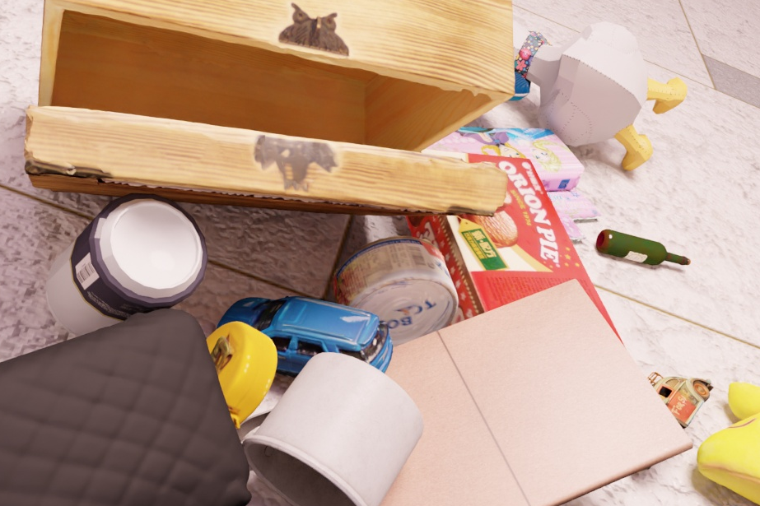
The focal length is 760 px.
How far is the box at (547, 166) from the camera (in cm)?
76.1
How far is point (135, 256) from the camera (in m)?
0.42
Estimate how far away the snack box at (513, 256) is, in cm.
61.2
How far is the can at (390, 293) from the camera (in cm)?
54.5
